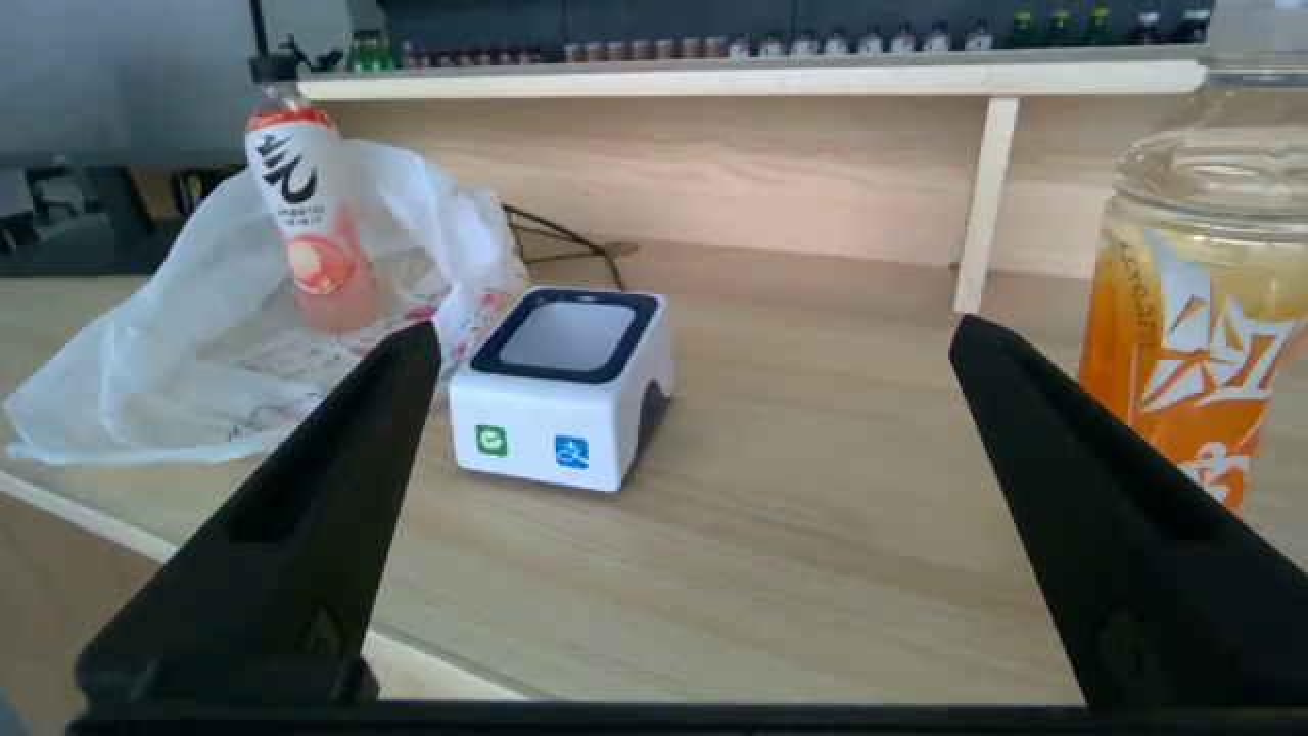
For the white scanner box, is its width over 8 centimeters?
Yep
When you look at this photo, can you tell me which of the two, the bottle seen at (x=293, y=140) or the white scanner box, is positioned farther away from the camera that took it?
The bottle
